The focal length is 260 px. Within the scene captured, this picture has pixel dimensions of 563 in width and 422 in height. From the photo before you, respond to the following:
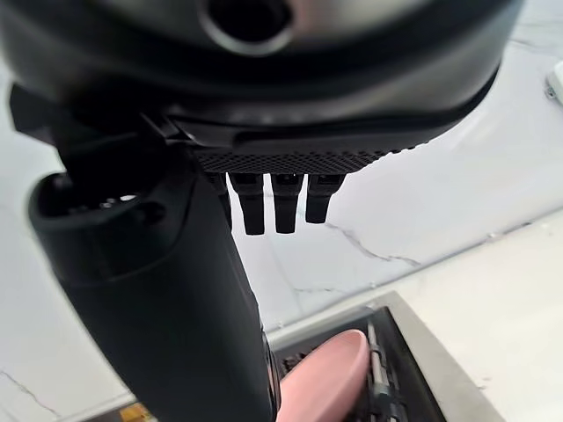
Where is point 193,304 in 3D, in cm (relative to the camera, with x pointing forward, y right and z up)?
(6.0, -2.0, -1.9)

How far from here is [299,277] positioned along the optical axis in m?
0.568

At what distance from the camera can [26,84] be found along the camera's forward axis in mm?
48

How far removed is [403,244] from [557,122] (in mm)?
328

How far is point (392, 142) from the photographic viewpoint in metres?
0.065

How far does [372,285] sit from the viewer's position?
52.7cm

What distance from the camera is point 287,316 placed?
1.880 ft

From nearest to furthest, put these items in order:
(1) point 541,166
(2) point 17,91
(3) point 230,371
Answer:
1. (2) point 17,91
2. (3) point 230,371
3. (1) point 541,166

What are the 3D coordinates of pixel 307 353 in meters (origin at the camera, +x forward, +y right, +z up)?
(0.389, 0.039, -0.195)

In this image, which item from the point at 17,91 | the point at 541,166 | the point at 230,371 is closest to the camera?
the point at 17,91

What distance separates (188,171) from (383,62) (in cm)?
4.5

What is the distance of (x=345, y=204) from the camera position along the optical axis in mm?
545

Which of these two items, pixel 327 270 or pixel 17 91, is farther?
pixel 327 270

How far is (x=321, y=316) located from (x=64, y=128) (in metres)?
0.561

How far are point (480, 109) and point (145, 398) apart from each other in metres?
0.628

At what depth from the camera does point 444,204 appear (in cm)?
49.5

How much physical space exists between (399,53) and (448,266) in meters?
0.518

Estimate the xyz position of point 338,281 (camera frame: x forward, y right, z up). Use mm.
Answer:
(545, 117, -126)

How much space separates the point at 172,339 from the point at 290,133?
54 millimetres

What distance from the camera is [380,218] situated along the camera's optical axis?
525 millimetres

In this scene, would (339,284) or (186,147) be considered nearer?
(186,147)

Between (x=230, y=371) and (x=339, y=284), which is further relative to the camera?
(x=339, y=284)

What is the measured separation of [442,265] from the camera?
48.7 centimetres
